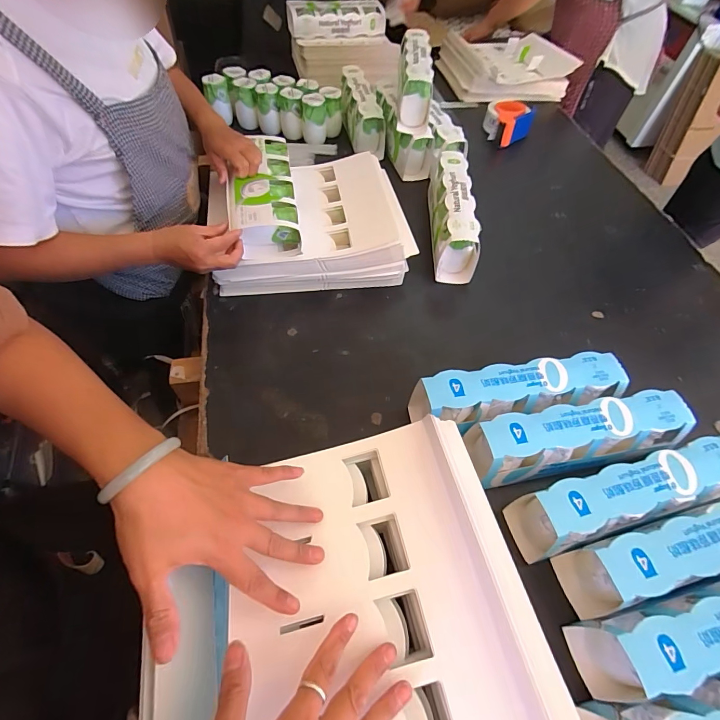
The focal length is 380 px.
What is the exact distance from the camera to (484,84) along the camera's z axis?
3.393 feet

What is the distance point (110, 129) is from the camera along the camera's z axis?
485 millimetres

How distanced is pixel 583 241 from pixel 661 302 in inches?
7.27

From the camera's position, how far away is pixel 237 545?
0.30m

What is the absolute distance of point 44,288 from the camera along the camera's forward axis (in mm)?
636

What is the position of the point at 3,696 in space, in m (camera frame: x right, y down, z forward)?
(-0.277, 0.262, 0.299)

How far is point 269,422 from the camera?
535mm

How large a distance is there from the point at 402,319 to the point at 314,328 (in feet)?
0.49

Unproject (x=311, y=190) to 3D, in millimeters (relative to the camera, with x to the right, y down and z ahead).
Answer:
(-91, -321, 729)

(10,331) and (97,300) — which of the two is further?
(97,300)

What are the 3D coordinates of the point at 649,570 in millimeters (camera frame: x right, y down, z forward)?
(280, 204, 373)

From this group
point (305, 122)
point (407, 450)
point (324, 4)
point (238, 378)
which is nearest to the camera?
point (407, 450)

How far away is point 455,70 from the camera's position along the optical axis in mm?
1219

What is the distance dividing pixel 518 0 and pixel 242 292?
1.25m

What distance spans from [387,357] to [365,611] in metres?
0.36

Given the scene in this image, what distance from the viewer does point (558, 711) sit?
28.8 cm

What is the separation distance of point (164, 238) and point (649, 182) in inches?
107.13

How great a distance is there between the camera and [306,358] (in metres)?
0.59

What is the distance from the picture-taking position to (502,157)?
0.97m

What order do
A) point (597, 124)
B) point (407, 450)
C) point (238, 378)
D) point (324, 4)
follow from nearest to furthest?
point (407, 450), point (238, 378), point (324, 4), point (597, 124)

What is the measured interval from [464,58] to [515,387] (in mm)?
1075

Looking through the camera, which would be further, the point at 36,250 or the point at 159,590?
the point at 36,250

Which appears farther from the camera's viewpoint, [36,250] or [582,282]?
[582,282]
